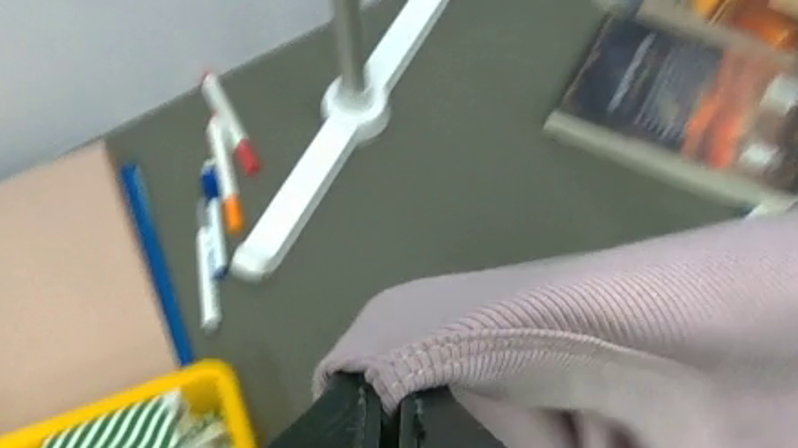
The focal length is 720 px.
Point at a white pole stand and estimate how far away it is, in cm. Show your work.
Position in the image: (352, 121)
Opposite edges: (323, 107), (374, 136)
Size in pixels = √((374 − 323)² + (136 − 107)²) = 59 px
Real size ≈ 5.2 cm
Distance = focal length × real size / size in pixels = 720 × 5.2 / 59 = 63.5 cm
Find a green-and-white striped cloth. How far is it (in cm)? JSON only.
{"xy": [119, 445], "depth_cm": 46.6}
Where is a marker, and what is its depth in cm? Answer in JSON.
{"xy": [209, 85], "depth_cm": 67.9}
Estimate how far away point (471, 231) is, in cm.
60.2
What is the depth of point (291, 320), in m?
0.575
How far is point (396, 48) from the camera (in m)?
0.671
